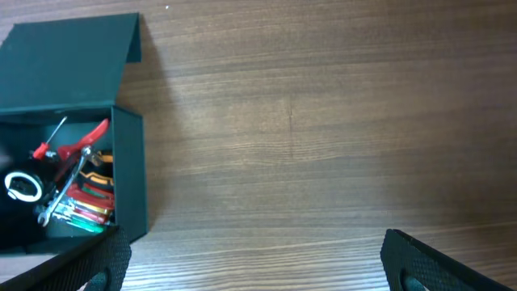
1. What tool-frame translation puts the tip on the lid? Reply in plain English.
To get to the lid: 27.2 cm to the left, 3.2 cm up and 31.3 cm forward.
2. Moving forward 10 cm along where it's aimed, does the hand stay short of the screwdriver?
Yes
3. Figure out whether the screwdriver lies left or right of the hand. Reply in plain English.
For the screwdriver, it's left.
